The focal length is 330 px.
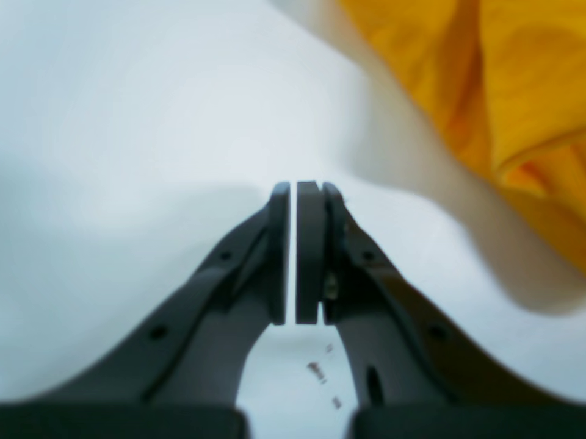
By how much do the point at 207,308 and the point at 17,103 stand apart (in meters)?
0.14

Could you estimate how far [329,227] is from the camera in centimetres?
9.5

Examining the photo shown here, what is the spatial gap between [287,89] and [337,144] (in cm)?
3.3

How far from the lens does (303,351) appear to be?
14.3cm

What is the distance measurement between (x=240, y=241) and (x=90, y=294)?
0.10 metres

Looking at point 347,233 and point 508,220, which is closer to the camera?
point 347,233

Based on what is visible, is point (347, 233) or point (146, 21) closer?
point (347, 233)

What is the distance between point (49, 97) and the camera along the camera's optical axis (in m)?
0.14

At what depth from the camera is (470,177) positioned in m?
0.15

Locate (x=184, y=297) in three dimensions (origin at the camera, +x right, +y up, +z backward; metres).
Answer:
(-0.023, -0.016, -0.070)

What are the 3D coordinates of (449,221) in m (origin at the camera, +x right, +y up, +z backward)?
(0.071, -0.001, -0.148)

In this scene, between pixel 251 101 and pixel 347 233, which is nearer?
pixel 347 233

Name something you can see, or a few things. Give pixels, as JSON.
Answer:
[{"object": "t-shirt", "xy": [577, 121]}]

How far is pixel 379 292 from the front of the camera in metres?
0.07

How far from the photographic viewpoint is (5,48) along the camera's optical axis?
145 mm

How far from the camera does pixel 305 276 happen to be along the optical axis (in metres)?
0.09

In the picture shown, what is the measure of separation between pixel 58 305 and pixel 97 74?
10.1 cm

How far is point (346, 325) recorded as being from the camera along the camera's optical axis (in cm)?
9.2
